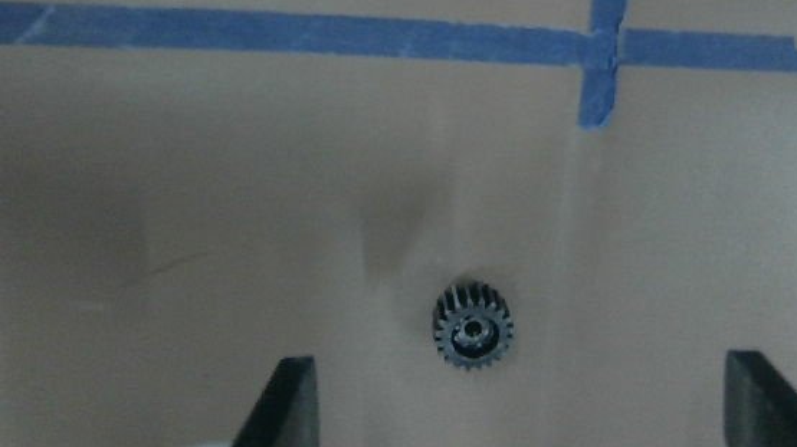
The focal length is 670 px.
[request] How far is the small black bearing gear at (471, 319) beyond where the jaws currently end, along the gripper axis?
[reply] To be level with the small black bearing gear at (471, 319), the gripper must still advance 2.3 centimeters.
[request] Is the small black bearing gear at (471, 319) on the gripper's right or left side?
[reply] To reach the small black bearing gear at (471, 319), the hand has to go left.
